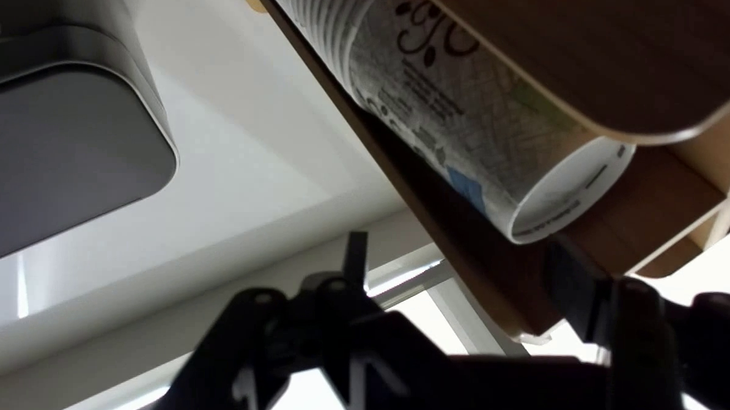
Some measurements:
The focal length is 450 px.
Q: Let me check the distance from the patterned top cup at pixel (450, 102) to the spot at (447, 87). Use metres.
A: 0.007
Q: How much distance separates the camera from the patterned top cup at pixel (450, 102) (metres)?
A: 0.178
Q: What is the depth value of the spot at (169, 43) (metres)?
A: 0.508
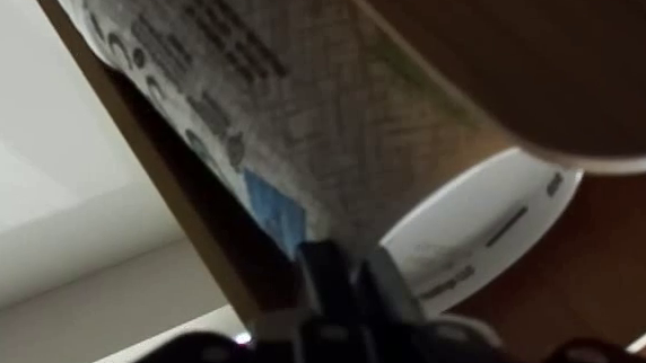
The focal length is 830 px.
Q: Let me check the distance from the top cup at pixel (276, 73) to the spot at (7, 288). Use metres.
A: 0.736
Q: How much distance separates the camera from the spot at (7, 288) (metres)?
A: 0.828
Q: What is the depth value of the top cup at pixel (276, 73) (metres)?
A: 0.179
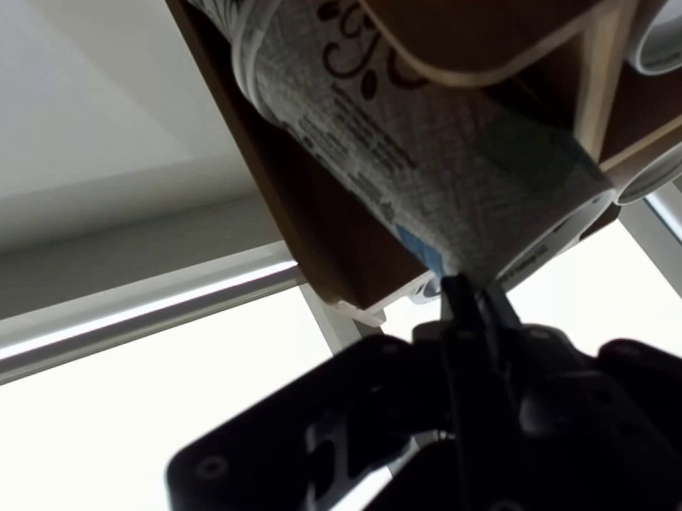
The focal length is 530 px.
Q: Let me check the distance from the spot at (65, 26) to the upside-down printed cup at pixel (434, 154). Use metres.
A: 0.550
Q: How much distance separates the camera from the upside-down printed cup at pixel (434, 154) (metres)?
A: 0.159
Q: What is the depth value of the spot at (293, 281) (metres)?
A: 0.968
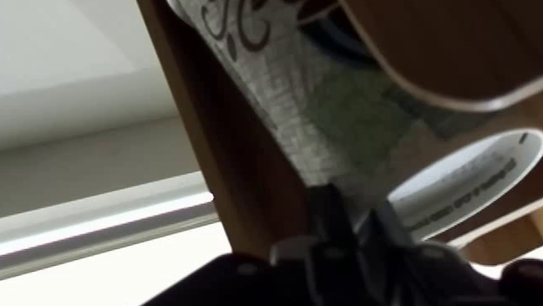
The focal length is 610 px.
Q: Let me check the distance from the spot at (164, 153) to the spot at (524, 59). Use metres.
A: 0.805
Q: How much distance separates the camera from the spot at (524, 59) (metres)?
A: 0.121
Q: What is the depth value of the spot at (291, 79) (metres)?
A: 0.173
